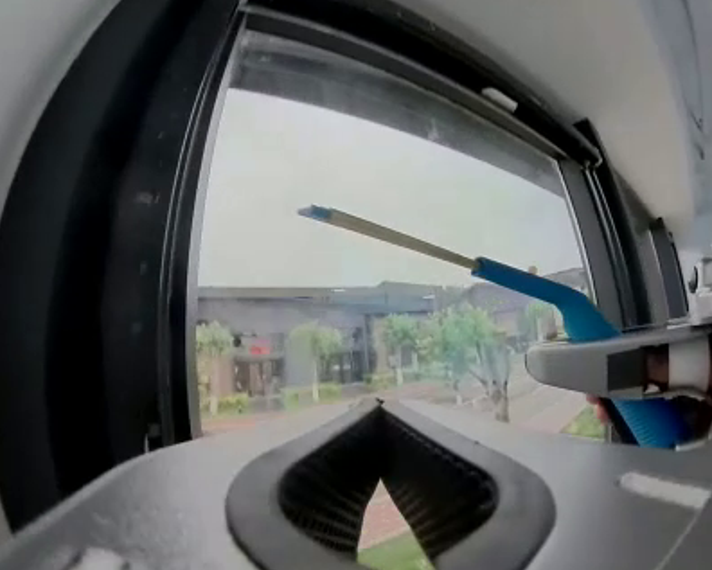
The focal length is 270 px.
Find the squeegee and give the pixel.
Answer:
(524, 288)

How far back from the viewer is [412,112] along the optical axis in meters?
0.36

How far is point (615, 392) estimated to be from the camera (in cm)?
9.4

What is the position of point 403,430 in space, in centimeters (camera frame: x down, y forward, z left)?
(5.1, 8.9, -1.6)

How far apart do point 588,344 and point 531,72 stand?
60.3 centimetres

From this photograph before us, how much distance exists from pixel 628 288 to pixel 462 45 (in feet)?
1.99

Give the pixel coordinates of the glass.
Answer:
(333, 231)

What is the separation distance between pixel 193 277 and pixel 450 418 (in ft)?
0.55

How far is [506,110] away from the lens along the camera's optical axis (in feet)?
1.12

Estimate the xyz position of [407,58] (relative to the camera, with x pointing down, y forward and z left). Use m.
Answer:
(-0.271, 0.260, -0.058)

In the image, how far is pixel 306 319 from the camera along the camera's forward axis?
244 millimetres

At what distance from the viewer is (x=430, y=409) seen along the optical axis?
0.10 m

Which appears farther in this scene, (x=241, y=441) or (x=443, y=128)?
(x=443, y=128)

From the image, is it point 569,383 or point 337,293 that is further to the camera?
point 337,293

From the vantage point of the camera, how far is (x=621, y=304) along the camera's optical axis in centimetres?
45.7

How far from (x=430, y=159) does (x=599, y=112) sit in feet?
1.94

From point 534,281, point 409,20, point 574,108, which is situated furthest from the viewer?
point 574,108

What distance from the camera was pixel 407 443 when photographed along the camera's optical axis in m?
0.09

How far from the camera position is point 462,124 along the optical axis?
0.41 m
